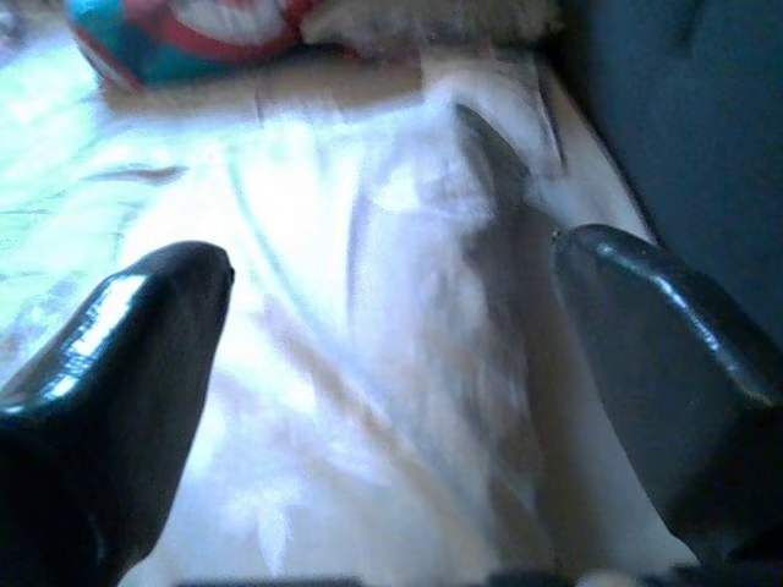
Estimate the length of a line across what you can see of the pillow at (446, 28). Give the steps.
True span ≈ 41.3 cm
Endpoints: (301, 28), (556, 28)
Apparent span = 556 − 301 = 255 px
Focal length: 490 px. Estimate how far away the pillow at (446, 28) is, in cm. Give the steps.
Depth = focal length × true span ÷ apparent span = 490 × 41.3 ÷ 255 = 79.4 cm
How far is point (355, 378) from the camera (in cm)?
29.1
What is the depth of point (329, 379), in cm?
29.6
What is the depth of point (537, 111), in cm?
69.3
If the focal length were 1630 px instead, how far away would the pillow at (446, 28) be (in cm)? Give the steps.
Depth = focal length × true span ÷ apparent span = 1630 × 41.3 ÷ 255 = 264.0 cm
